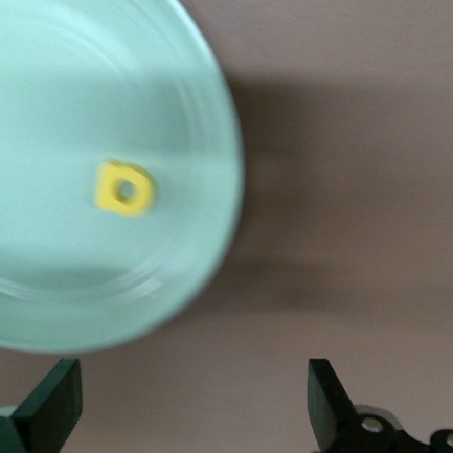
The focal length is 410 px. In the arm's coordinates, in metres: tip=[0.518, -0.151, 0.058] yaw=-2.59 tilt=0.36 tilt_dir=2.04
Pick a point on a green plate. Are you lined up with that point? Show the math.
Green plate: pixel (40, 77)
Going straight down, the gripper lands at: (204, 281)
Error right in the image: about -0.068 m
Error up in the image: about 0.107 m
Image right, in the arm's axes = (cos(yaw), sin(yaw)) = (cos(-2.59), sin(-2.59)) = (-0.852, -0.524)
Image up, in the arm's axes = (-sin(yaw), cos(yaw)) = (0.524, -0.852)
Move = error right * image right + error up * image up = -0.068 * (-0.852, -0.524) + 0.107 * (0.524, -0.852) = (0.114, -0.056) m
Target = tip + move = (0.518, -0.151) + (0.114, -0.056) = (0.632, -0.207) m
Distance to move = sqrt(0.114^2 + (-0.056)^2) = 0.127 m
Lined up (within 0.02 m)? 0.127 >= 0.02, so no
